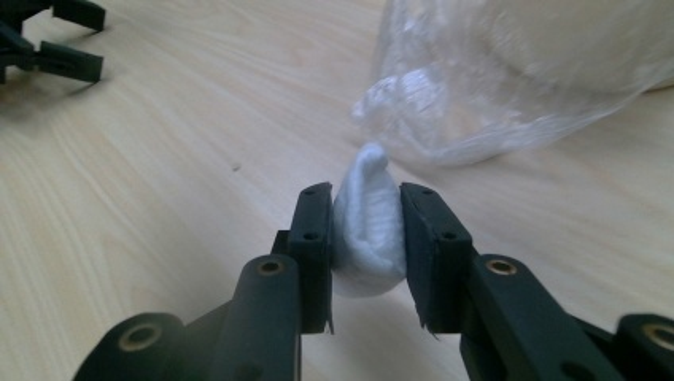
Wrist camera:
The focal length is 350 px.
<question>Tell me the distance from the viewpoint to pixel (434, 359).</question>
<answer>131 mm</answer>
<question>Tell me if pixel (352, 16) is beyond 200 mm from the camera.</question>
<answer>Yes</answer>
<question>distance from camera to pixel (600, 32)?</question>
<answer>147 mm</answer>
